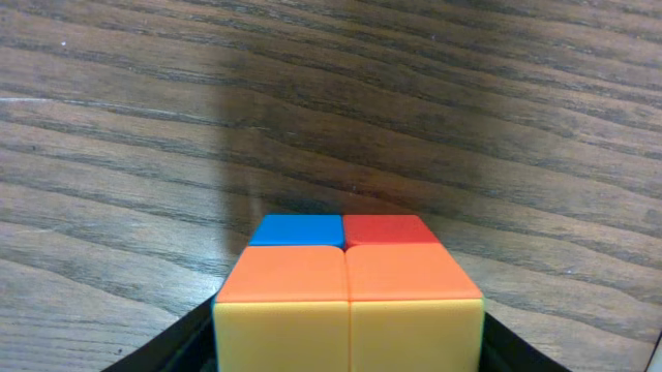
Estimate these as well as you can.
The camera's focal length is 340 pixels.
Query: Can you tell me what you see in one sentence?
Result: A colourful two-by-two puzzle cube sits at the bottom edge of the view between dark gripper fingers, above a brown wood-grain surface.
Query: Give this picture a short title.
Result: Puzzle cube over wood grain
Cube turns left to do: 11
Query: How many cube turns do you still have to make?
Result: I still have 11 turns to make.
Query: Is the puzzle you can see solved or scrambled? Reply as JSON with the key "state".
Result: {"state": "scrambled"}
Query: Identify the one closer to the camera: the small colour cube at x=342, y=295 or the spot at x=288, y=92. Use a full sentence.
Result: Of the small colour cube at x=342, y=295 and the spot at x=288, y=92, the shallower in depth is the small colour cube at x=342, y=295.
